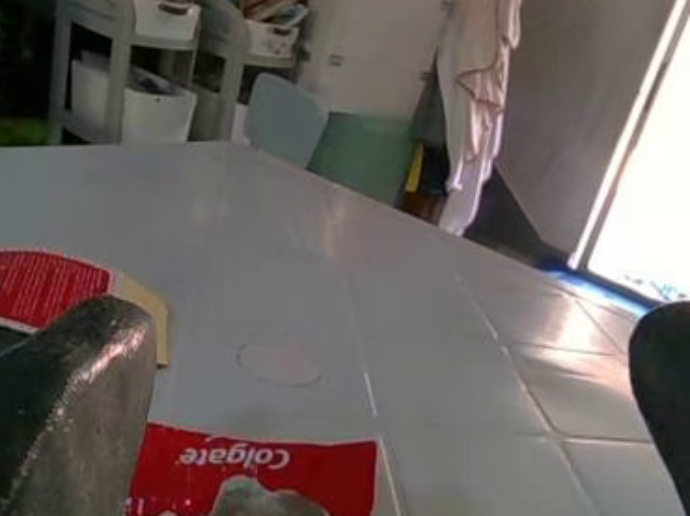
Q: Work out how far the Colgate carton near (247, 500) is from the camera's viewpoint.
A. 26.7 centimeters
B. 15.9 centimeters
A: A
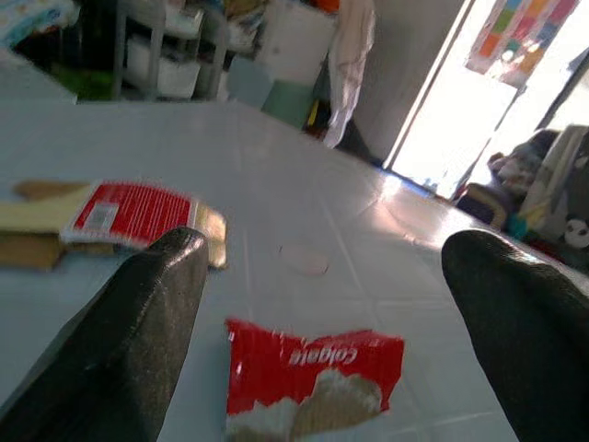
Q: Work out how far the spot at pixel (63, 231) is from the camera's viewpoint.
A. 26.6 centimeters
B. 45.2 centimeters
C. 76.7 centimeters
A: A
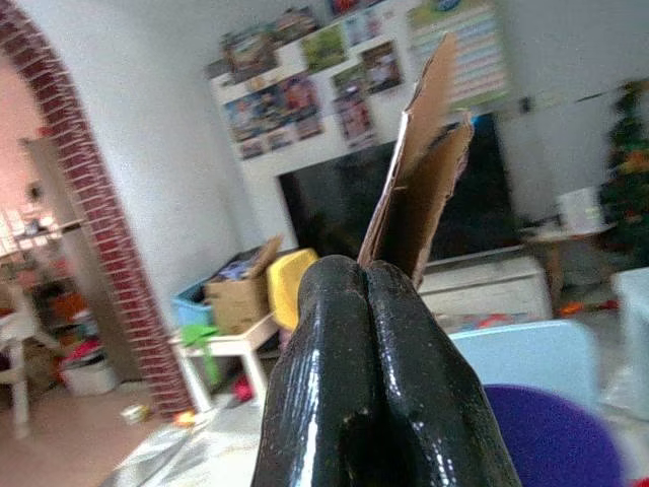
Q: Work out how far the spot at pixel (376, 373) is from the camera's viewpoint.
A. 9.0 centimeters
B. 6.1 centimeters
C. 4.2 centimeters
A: B
